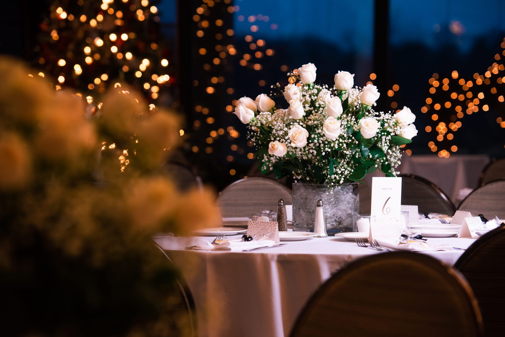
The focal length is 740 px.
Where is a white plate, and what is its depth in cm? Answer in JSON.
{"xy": [219, 231], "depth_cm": 192.8}
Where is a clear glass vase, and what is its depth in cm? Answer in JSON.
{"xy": [332, 204], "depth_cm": 187.0}
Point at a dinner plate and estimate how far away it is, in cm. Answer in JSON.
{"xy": [435, 226], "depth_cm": 195.9}
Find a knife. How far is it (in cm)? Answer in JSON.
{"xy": [264, 247], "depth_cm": 168.4}
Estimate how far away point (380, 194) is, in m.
1.811
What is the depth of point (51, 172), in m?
1.011
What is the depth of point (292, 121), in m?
1.894
